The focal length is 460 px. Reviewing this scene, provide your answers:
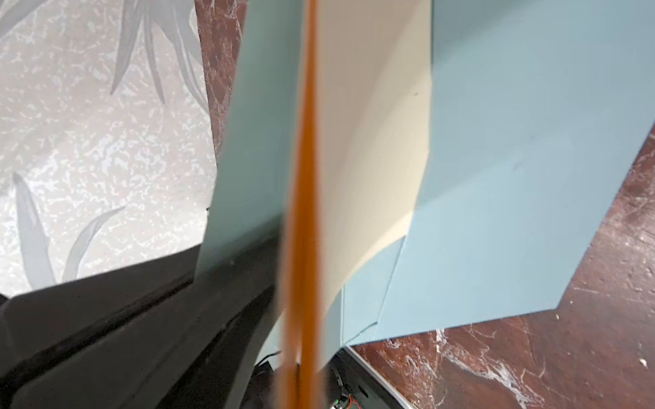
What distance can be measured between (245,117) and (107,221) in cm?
61.7

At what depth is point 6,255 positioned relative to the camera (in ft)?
1.88

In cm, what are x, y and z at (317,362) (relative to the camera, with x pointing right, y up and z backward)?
(-0.3, -2.9, -9.6)

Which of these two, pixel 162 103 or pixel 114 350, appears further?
pixel 162 103

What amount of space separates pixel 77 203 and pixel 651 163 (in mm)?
624

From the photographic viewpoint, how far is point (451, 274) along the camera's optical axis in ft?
0.71

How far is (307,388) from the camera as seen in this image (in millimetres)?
92

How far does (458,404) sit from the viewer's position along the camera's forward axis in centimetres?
40.7

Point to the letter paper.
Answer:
(376,34)

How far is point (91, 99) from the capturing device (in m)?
0.56

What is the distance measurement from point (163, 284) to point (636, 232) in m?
0.24

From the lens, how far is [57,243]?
2.002 feet

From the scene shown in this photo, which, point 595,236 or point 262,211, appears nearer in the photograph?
point 262,211

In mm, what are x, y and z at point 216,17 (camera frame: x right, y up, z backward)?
(-132, 206, -509)

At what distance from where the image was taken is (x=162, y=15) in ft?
1.88

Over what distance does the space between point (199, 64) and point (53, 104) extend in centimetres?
19.8

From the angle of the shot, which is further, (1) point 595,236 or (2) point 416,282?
(1) point 595,236

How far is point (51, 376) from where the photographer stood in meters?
0.10
